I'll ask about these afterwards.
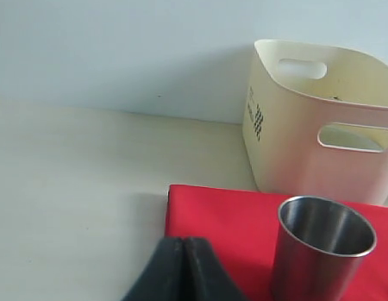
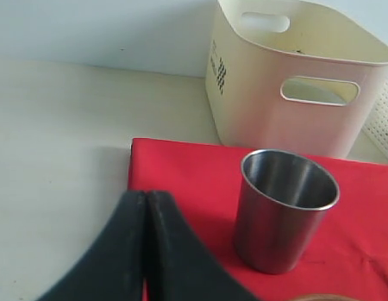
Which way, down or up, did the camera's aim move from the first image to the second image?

down

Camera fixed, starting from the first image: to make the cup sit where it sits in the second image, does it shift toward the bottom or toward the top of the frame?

toward the top

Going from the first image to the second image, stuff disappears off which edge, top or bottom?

top

